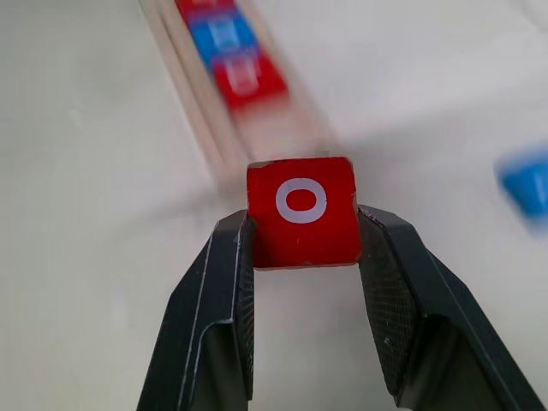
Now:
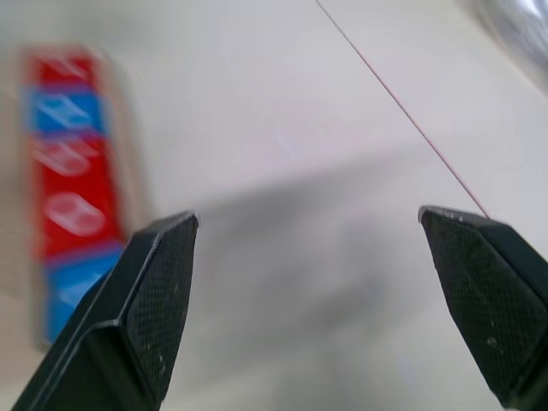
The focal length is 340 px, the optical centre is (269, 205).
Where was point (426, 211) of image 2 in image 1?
on the gripper
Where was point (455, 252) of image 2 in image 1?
on the gripper
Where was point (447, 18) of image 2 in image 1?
out of view
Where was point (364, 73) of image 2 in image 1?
out of view
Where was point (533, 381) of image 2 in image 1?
on the gripper
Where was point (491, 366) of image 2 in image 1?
on the gripper
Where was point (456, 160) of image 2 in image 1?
out of view
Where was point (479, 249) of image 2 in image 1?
on the gripper
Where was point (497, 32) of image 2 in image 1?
out of view
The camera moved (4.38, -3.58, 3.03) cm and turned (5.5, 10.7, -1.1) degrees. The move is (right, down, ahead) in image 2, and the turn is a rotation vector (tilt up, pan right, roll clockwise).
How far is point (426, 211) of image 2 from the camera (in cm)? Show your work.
In image 1: it moves with the camera, so can't triangulate
Depth ≈ 9.9 cm
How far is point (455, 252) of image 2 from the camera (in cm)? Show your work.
In image 1: it moves with the camera, so can't triangulate
Depth ≈ 8.4 cm
